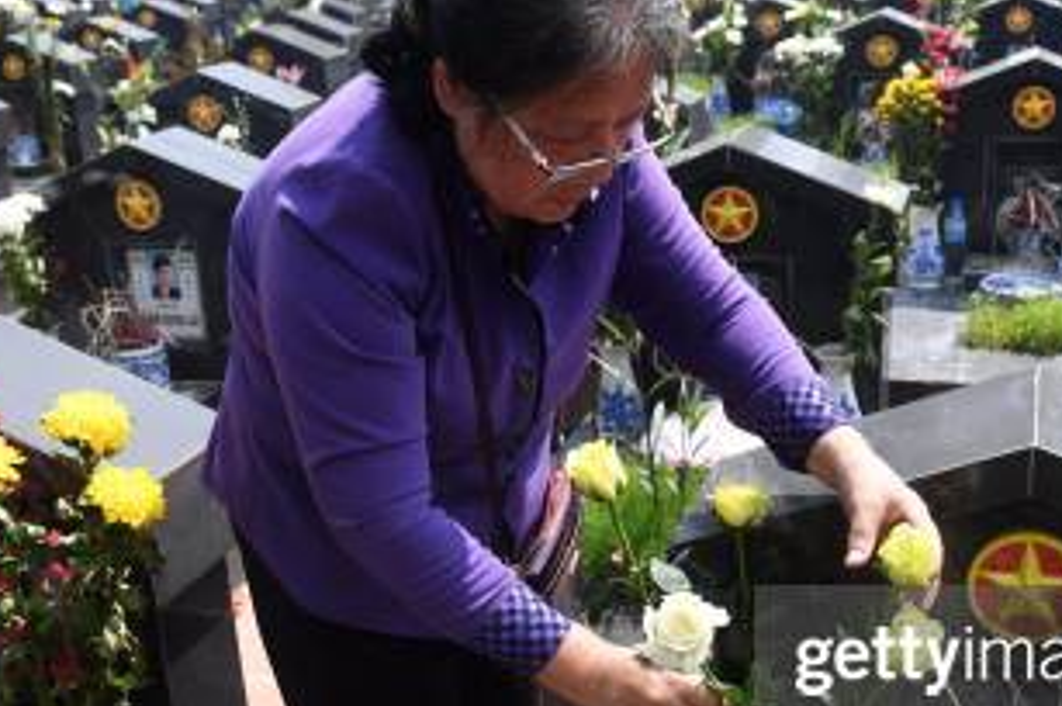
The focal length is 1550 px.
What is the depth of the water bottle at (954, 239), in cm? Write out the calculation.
Edge pixels: (954, 194), (954, 275)
Physical size ~ 32.8 cm
Size in the image = 275 - 194 = 81 px
Depth = focal length * physical size / size in the image = 1550 * 32.8 / 81 = 627.7 cm
